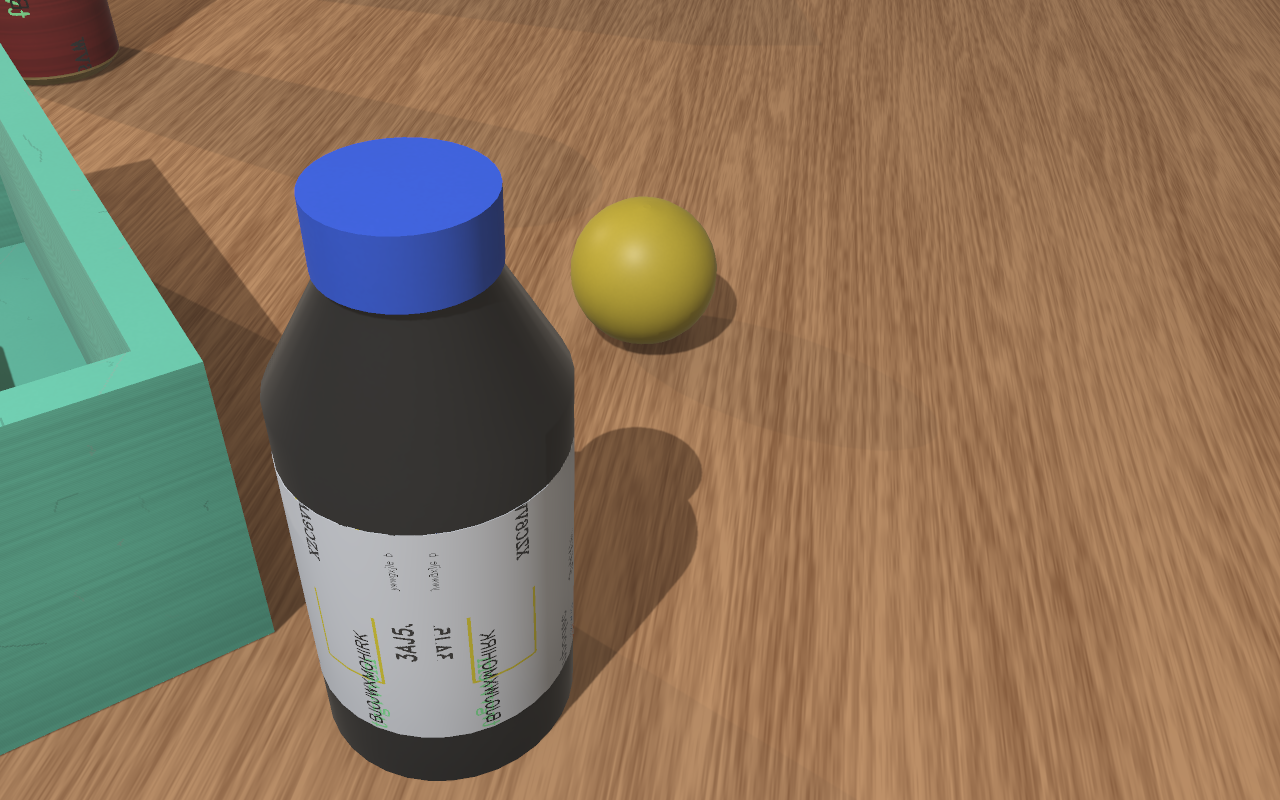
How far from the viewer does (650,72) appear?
486mm

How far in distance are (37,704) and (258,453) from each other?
87 mm

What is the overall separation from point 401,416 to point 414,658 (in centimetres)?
5.1

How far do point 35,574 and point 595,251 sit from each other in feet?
0.531

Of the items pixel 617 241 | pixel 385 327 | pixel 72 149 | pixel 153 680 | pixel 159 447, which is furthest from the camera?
pixel 72 149

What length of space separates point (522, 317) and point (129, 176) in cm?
28.4

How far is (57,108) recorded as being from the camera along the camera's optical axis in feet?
1.425

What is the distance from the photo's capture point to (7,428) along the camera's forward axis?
18.0 cm

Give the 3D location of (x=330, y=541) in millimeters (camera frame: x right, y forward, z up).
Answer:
(-50, 177, -23)

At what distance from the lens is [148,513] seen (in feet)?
0.674

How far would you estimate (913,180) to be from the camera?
418 millimetres

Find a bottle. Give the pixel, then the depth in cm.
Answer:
[426,462], 16.5 cm

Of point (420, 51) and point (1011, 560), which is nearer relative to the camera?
point (1011, 560)

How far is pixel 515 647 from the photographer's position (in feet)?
0.652

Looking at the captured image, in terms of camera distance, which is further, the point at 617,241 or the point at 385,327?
the point at 617,241

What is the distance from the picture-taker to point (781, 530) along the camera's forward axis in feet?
0.896

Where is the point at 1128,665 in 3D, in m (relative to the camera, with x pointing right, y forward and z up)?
(0.109, 0.245, -0.059)

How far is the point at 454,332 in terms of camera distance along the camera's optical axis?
0.535 ft
